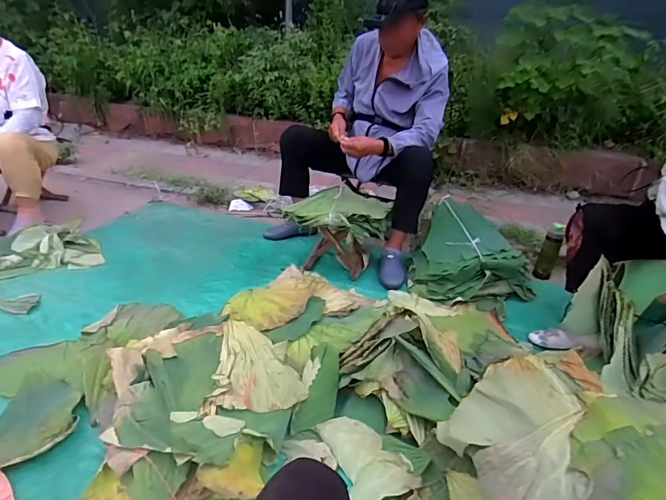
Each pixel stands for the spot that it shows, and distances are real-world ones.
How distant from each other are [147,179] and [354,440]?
82.32 inches

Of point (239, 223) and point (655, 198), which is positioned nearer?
point (655, 198)

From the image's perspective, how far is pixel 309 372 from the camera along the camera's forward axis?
3.777 feet

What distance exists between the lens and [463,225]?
1.70 meters

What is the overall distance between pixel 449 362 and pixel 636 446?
42.4 centimetres

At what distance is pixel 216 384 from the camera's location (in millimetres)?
1015

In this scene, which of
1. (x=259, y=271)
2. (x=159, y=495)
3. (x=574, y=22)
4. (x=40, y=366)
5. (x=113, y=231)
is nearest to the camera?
(x=159, y=495)

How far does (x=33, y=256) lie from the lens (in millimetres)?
1672

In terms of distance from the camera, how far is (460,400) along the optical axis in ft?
3.47

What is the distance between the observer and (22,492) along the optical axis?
0.89 meters

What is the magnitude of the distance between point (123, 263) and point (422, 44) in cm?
152.2

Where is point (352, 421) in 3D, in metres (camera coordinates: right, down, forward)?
(0.047, 0.423, 1.056)

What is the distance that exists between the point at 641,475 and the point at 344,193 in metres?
1.30

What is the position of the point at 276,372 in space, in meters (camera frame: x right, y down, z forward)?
(-0.145, 0.311, 1.081)

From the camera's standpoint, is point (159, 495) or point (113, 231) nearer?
point (159, 495)

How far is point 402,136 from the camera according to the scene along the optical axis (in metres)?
1.66

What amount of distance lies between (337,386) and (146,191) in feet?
6.02

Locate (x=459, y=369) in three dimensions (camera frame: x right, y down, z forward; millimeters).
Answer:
(333, 316, 1146)

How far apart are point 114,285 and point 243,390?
893 millimetres

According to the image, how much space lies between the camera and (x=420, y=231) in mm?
1824

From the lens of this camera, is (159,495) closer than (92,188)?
Yes

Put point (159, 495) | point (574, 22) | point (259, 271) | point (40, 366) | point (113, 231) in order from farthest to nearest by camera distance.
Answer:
point (574, 22), point (113, 231), point (259, 271), point (40, 366), point (159, 495)

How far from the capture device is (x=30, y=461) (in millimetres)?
936
